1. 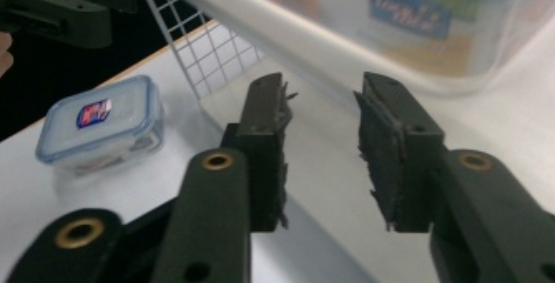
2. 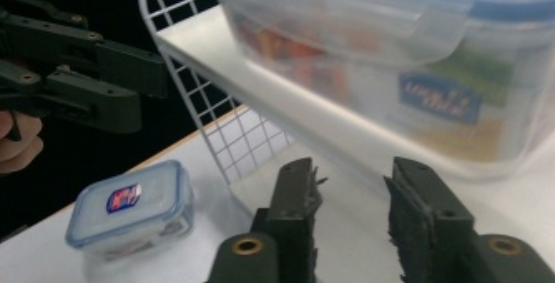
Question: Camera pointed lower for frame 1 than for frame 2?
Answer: yes

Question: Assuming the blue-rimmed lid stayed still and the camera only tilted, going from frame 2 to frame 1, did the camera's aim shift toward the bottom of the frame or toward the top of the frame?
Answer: toward the bottom of the frame

